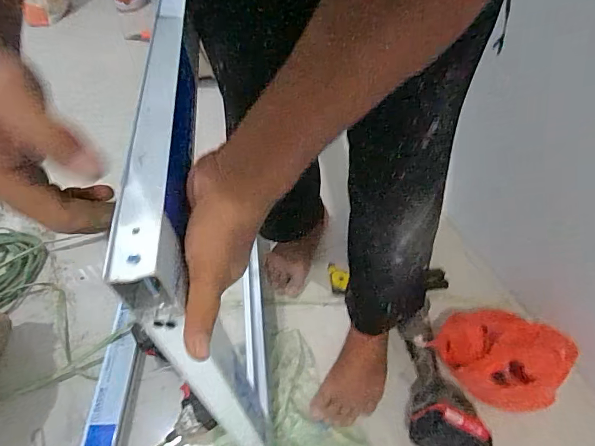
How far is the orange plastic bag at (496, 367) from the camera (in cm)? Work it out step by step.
Edge pixels: (436, 354), (578, 354)
True size ≈ 25.2 cm
Apparent size = 578 − 436 = 142 px
Focal length ≈ 410 px
Depth = focal length × true size / apparent size = 410 × 25.2 / 142 = 72.8 cm
